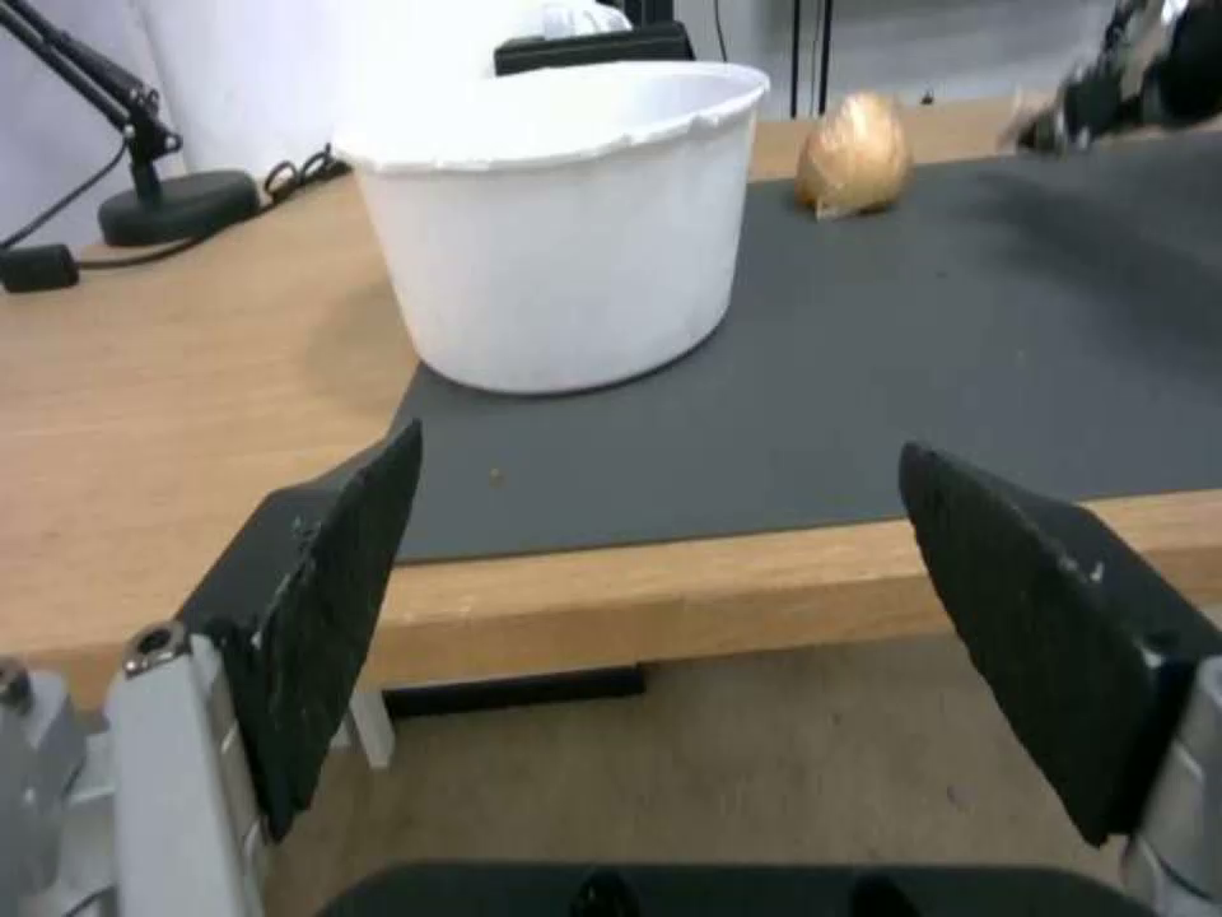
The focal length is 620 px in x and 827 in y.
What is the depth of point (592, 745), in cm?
115.3
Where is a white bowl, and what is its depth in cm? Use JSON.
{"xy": [558, 208], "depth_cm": 24.4}
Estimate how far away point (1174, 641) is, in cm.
7.1
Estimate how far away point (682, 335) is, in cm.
30.0
